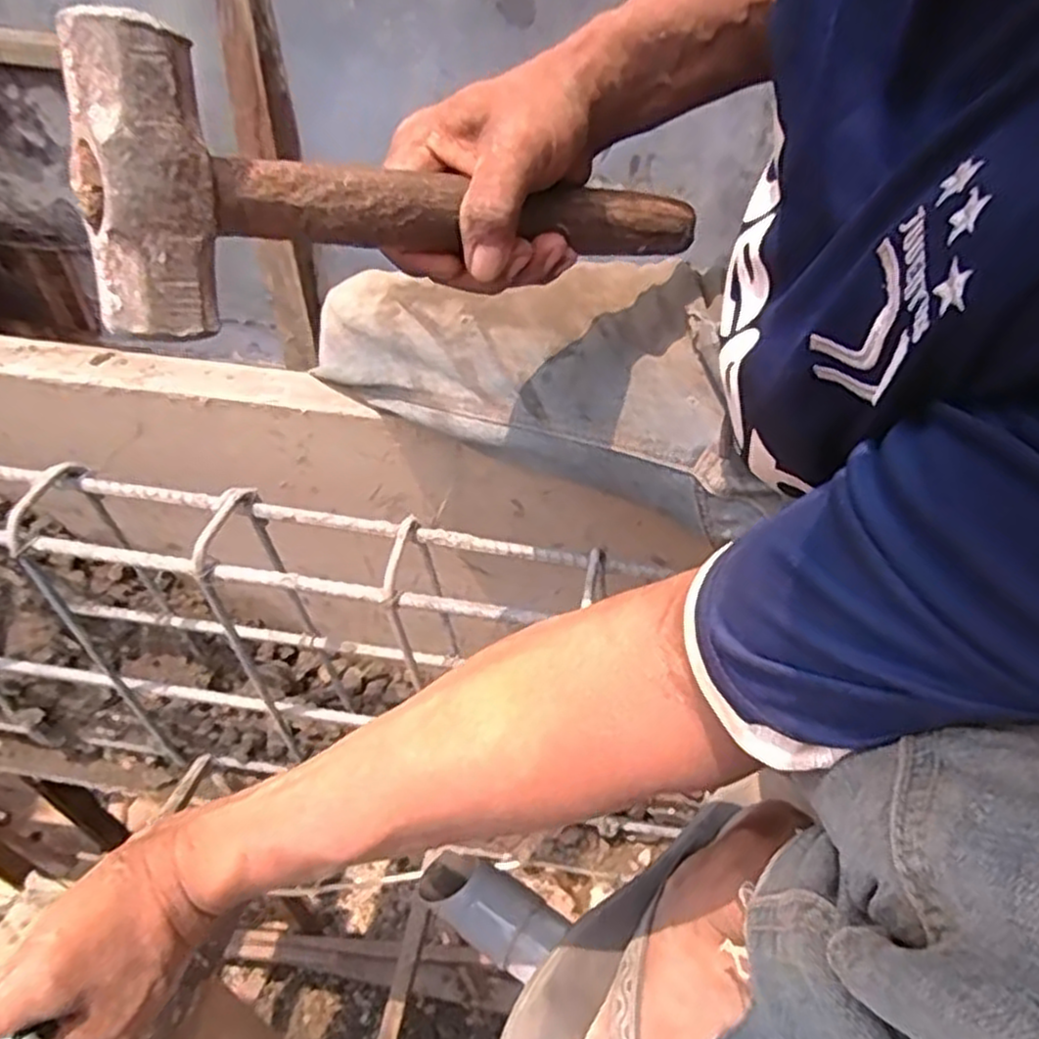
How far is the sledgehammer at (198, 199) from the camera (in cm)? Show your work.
Edge pixels: (56, 19), (695, 239)
Real span across the line of sight ≈ 30.5 cm
Span in pixels = √((695 - 56)² + (239 - 19)²) = 676 px
Focal length ≈ 760 px
Distance = focal length · real span / span in pixels = 760 · 30.5 / 676 = 34.3 cm
